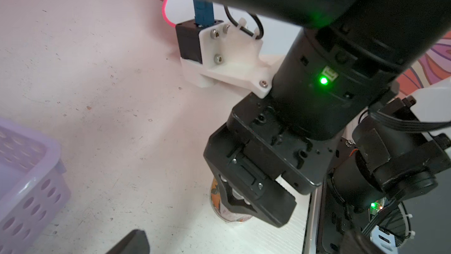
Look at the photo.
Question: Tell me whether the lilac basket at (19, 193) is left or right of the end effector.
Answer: Left.

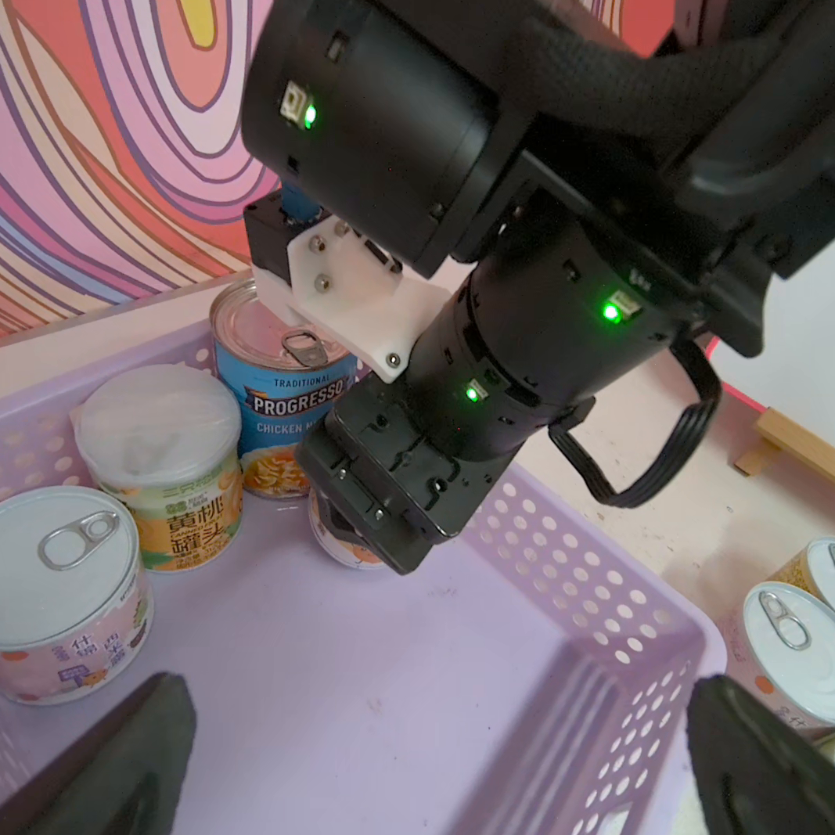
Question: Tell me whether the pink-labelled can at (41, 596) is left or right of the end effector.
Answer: Left.

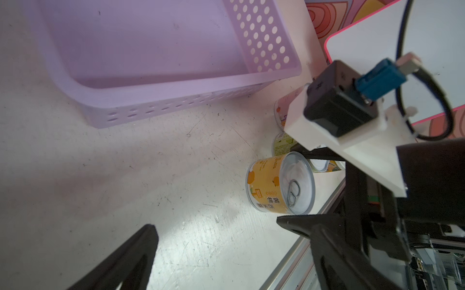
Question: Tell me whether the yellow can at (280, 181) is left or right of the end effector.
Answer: Right.

